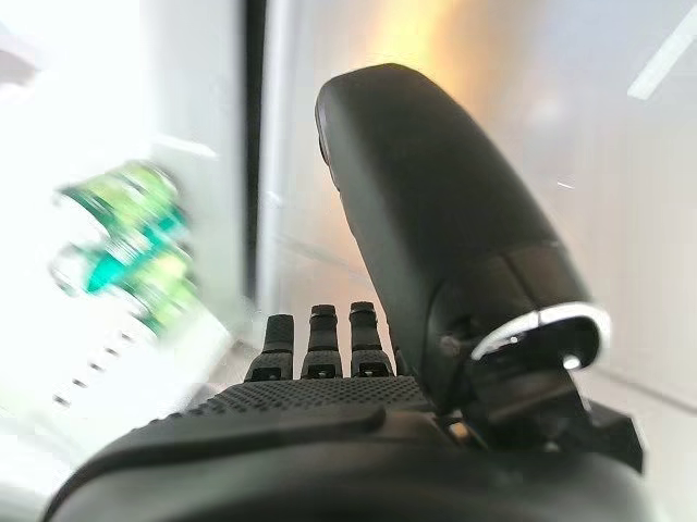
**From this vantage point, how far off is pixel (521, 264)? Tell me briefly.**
Pixel (521, 264) lies at roughly 4.9 centimeters from the camera.

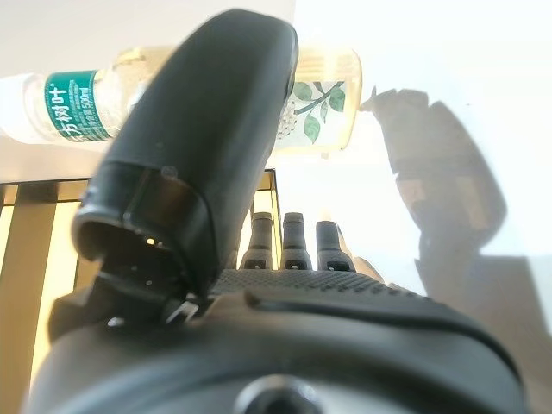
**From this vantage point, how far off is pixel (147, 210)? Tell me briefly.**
Pixel (147, 210) lies at roughly 4.9 centimeters from the camera.

